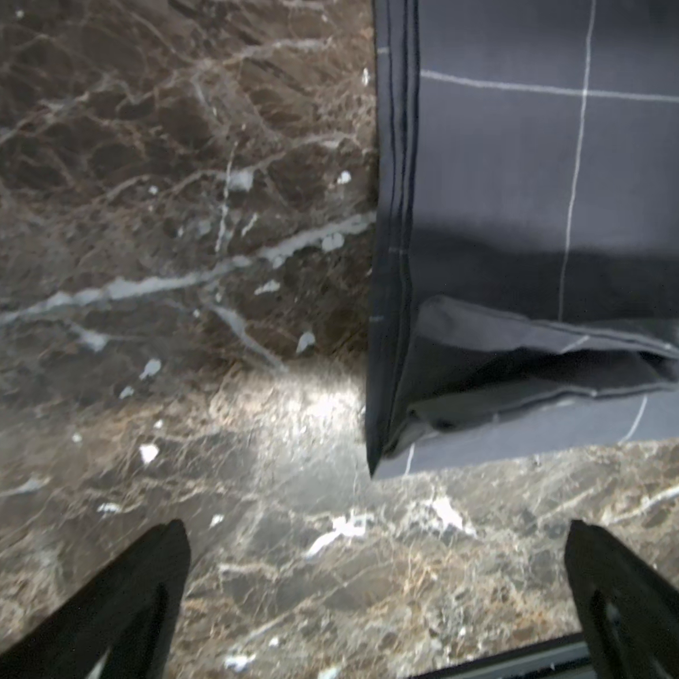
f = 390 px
Centering the tool tip on the pillowcase located at (x=675, y=167) calls for a sideways translation of 11 cm to the right.
Moving straight along its axis, the tool tip reaches the level of the pillowcase located at (x=675, y=167) after 9 cm.
Per the wrist feed, pointing the jaws at the pillowcase located at (x=675, y=167) needs a move up.
